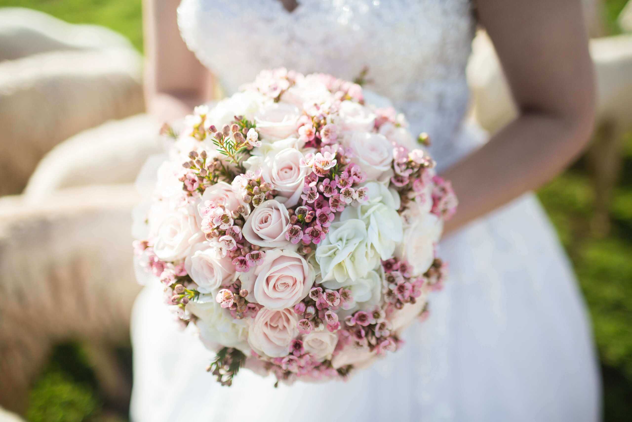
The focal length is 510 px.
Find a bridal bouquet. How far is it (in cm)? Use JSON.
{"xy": [296, 228], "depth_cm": 37.2}
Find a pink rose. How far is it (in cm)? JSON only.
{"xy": [279, 279], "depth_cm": 37.4}
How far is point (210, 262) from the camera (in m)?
0.388
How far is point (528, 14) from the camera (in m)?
0.508
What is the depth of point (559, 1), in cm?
49.9
